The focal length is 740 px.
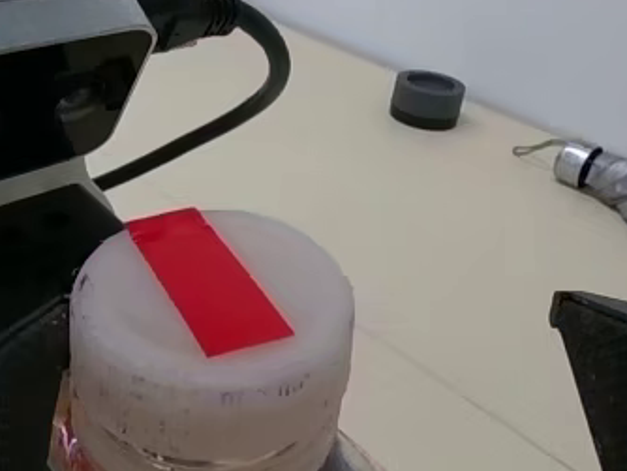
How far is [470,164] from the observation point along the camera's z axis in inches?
25.05

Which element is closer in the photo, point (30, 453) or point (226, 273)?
point (30, 453)

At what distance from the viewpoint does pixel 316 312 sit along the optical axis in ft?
0.35

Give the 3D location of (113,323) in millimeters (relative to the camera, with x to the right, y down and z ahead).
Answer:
(-28, 12, 100)

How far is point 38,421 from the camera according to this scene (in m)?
0.08

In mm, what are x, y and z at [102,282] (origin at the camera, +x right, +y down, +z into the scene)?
(-31, 7, 107)

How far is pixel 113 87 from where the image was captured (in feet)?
0.46

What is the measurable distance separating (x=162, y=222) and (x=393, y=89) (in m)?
0.62

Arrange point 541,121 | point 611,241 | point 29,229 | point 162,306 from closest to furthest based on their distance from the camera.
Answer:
point 162,306, point 29,229, point 611,241, point 541,121

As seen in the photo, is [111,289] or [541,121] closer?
[111,289]

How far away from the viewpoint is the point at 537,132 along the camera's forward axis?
72.3 centimetres

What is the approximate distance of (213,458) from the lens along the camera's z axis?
0.10m

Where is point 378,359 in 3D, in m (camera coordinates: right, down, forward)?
(0.034, 0.066, 0.397)

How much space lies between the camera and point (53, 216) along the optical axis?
16.0cm

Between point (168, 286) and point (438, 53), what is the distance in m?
0.72

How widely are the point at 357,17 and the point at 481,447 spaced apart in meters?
0.59

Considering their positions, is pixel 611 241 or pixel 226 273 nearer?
pixel 226 273

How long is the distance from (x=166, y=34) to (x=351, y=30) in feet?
2.35

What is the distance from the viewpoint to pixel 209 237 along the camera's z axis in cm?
11.7

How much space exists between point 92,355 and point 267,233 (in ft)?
0.12

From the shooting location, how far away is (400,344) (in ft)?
1.35

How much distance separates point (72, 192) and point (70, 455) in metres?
0.07

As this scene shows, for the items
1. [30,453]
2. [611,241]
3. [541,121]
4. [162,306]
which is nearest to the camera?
[30,453]
